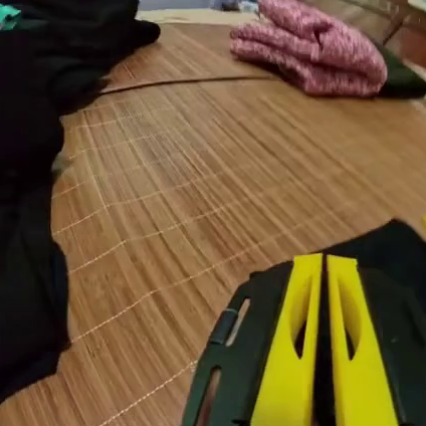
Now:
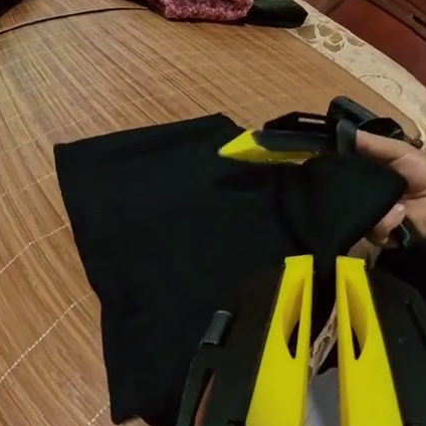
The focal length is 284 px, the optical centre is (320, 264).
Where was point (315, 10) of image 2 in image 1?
out of view
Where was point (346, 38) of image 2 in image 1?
out of view
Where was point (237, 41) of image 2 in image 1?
[380, 124]
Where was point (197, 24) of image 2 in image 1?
[336, 101]
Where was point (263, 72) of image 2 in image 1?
[418, 168]
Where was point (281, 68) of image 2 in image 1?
out of view
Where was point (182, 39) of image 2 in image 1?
[331, 124]
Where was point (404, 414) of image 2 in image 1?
on the gripper
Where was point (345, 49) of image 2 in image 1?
out of view
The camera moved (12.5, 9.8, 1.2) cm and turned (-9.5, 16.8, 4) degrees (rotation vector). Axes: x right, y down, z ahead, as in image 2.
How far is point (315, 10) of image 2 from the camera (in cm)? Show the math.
Match in image 1: out of view, so can't triangulate
Depth by eye ≈ 71.1 cm
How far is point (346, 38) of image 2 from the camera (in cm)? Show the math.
Match in image 1: out of view, so can't triangulate
Depth by eye ≈ 72.3 cm
